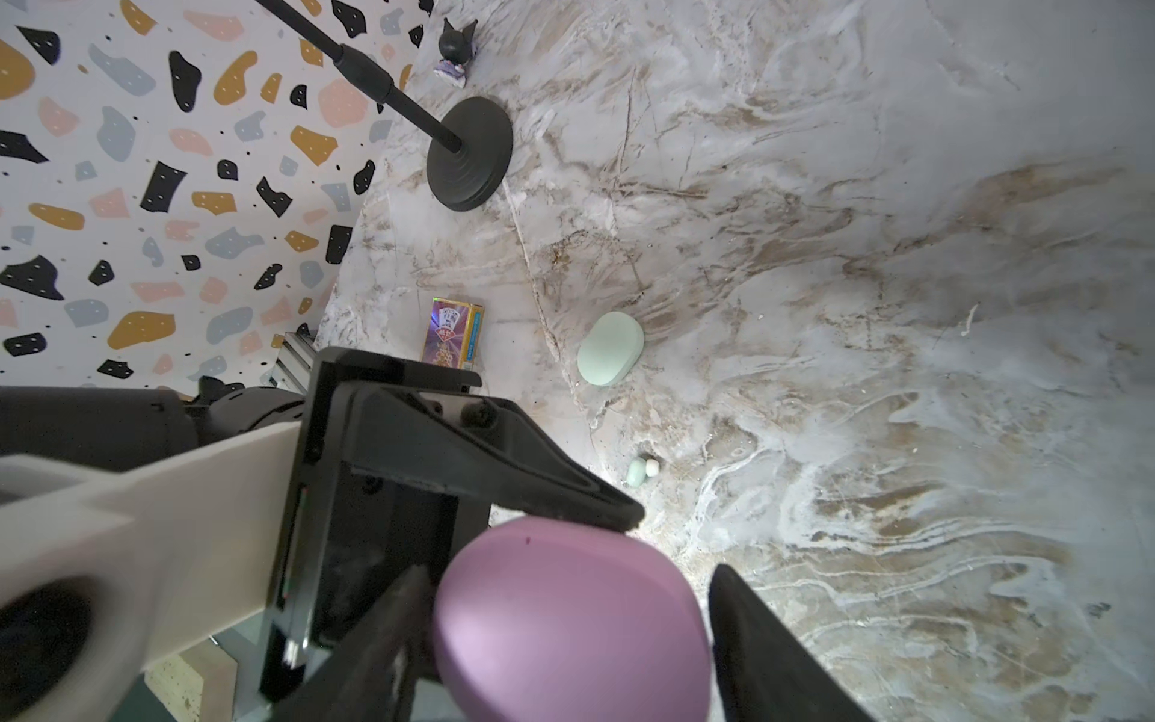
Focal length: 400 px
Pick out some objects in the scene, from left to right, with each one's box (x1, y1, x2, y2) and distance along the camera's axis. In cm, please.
black round-base stand: [427, 97, 513, 211]; 43.1 cm
small black figurine: [434, 19, 478, 88]; 44.6 cm

